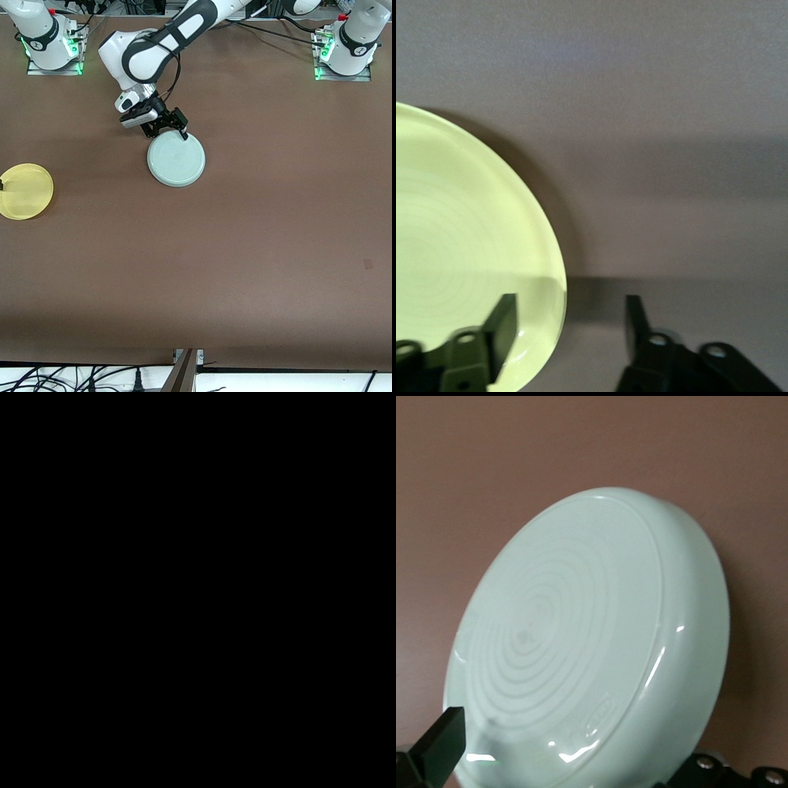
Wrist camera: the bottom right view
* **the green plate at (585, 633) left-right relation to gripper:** right
